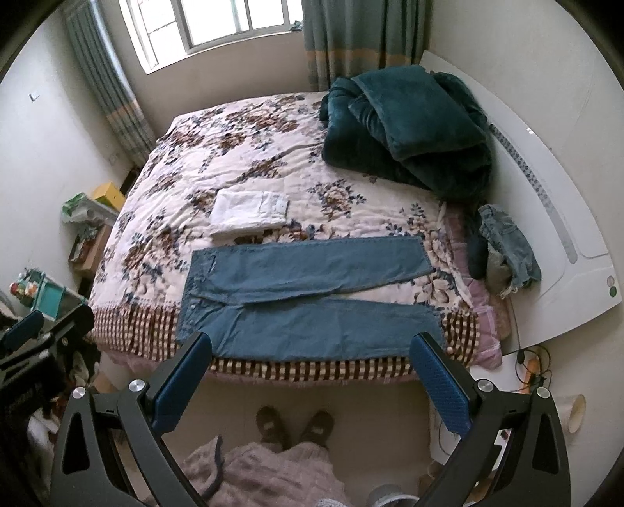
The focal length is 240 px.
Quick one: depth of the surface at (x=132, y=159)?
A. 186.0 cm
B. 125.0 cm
A
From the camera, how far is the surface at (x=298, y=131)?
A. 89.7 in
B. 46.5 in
B
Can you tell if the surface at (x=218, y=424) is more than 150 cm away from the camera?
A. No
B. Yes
A
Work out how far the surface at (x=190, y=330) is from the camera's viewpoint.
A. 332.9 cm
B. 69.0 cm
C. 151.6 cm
B
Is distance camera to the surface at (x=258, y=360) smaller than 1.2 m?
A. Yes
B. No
A
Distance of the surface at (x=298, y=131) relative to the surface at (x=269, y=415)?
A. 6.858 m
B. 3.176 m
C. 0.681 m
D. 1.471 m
D
